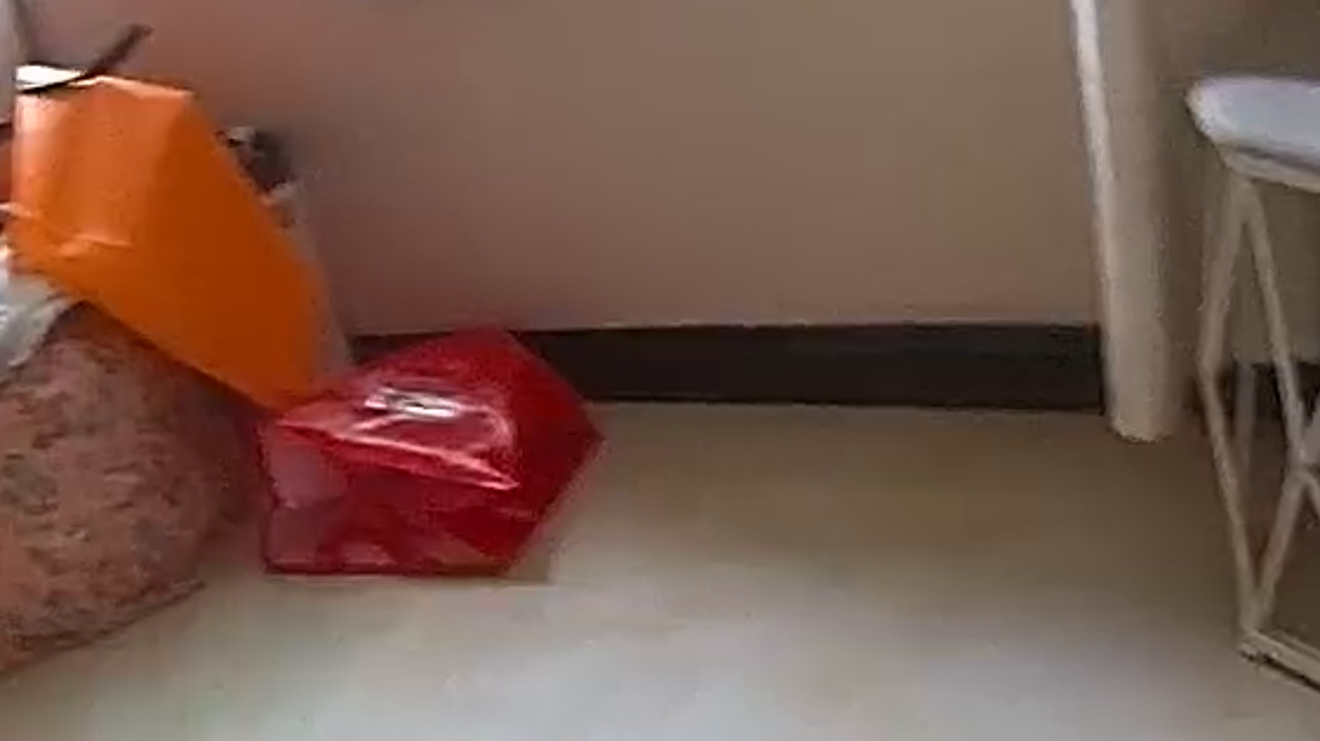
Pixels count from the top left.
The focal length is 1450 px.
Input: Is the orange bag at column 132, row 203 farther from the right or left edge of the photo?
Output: right
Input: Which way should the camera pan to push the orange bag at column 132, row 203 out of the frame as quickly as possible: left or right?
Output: right
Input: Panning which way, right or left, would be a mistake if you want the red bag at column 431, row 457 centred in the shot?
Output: right
